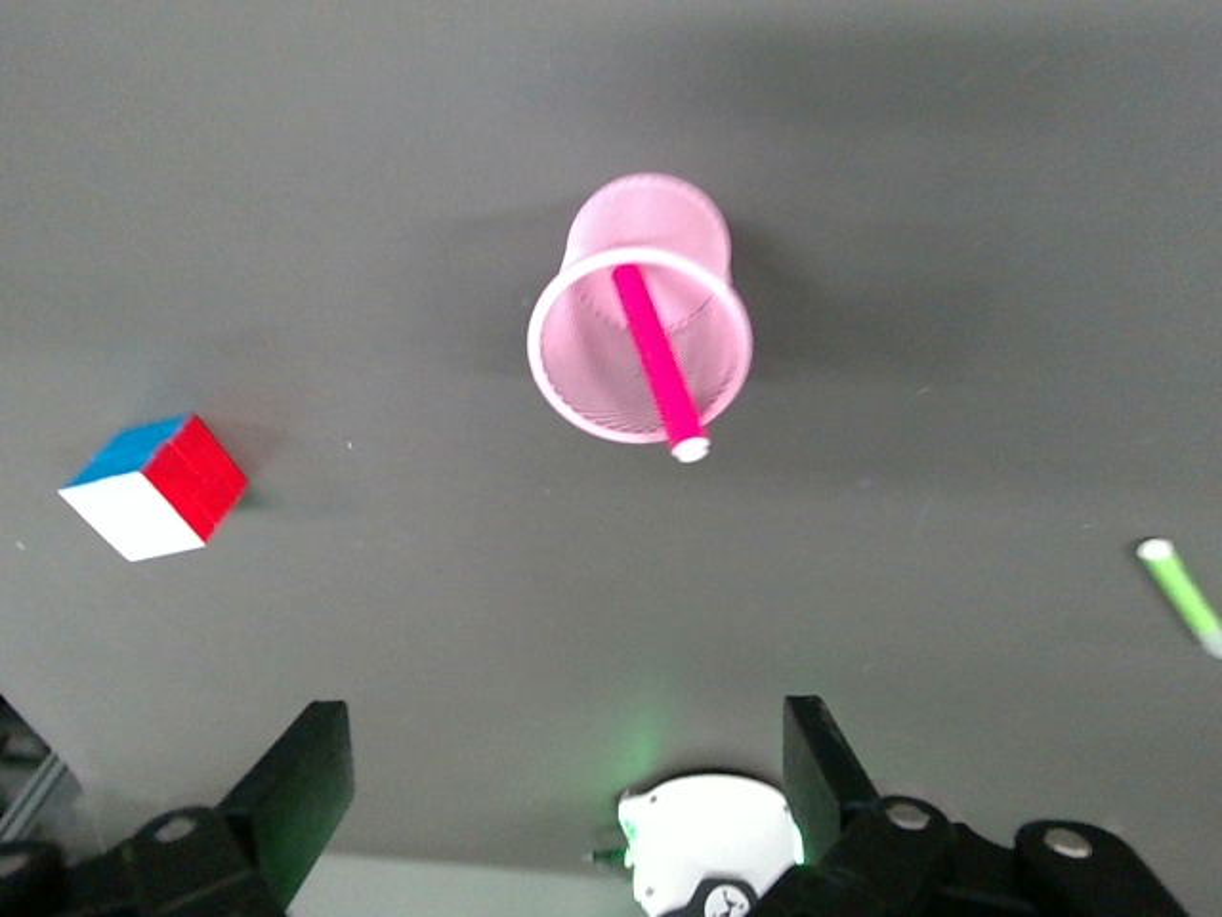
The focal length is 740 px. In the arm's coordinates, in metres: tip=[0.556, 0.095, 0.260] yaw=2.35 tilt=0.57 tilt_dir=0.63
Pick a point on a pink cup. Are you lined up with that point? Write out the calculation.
Pink cup: at (638, 316)
Where the gripper would land: (632, 335)
Gap right in the picture: about 0.002 m
Gap up in the picture: about 0.006 m
Picture right, in the arm's axes = (cos(yaw), sin(yaw)) = (cos(2.35), sin(2.35)) = (-0.703, 0.711)
Picture up, in the arm's axes = (-sin(yaw), cos(yaw)) = (-0.711, -0.703)
Move = gap right * picture right + gap up * picture up = 0.002 * (-0.703, 0.711) + 0.006 * (-0.711, -0.703) = (-0.006, -0.003) m
New position = tip + move = (0.556, 0.095) + (-0.006, -0.003) = (0.550, 0.092) m
Length of the move = sqrt((-0.006)^2 + (-0.003)^2) = 0.007 m
Lined up (within 0.02 m)? 0.007 < 0.02, so yes
